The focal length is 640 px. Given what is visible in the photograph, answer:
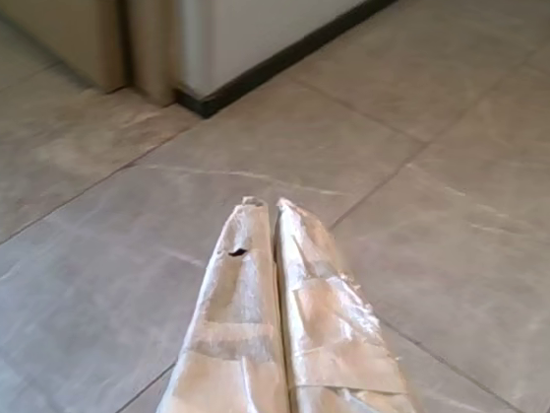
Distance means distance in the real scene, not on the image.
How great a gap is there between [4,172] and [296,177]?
0.53 metres

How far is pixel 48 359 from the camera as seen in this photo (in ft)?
2.80

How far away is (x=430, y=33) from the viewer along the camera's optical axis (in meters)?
1.60

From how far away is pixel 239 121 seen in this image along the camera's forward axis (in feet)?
4.24

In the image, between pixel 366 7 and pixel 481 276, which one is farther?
pixel 366 7

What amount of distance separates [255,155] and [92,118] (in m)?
0.34

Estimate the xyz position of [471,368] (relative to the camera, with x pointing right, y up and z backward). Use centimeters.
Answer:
(26.9, -22.4, -89.9)

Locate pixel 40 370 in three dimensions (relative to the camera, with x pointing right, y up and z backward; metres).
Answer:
(-0.323, -0.225, -0.840)

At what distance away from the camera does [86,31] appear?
4.168 feet

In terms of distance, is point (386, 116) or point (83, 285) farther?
point (386, 116)

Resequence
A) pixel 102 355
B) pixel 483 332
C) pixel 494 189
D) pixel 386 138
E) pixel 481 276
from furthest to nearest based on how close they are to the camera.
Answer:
pixel 386 138
pixel 494 189
pixel 481 276
pixel 483 332
pixel 102 355

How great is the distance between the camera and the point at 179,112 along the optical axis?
1.30m

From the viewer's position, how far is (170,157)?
1.20 meters

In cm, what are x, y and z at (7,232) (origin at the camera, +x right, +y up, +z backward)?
(-44.7, -4.2, -102.6)

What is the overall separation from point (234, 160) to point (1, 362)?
1.831 ft

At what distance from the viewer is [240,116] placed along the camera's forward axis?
130.5 cm

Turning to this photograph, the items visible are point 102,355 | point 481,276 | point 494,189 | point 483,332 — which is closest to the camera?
point 102,355

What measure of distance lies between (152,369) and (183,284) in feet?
0.52

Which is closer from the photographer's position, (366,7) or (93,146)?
(93,146)

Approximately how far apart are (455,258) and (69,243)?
0.62 meters

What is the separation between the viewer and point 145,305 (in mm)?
935

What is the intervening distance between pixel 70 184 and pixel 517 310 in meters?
0.77

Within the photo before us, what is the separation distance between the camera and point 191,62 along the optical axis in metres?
1.23
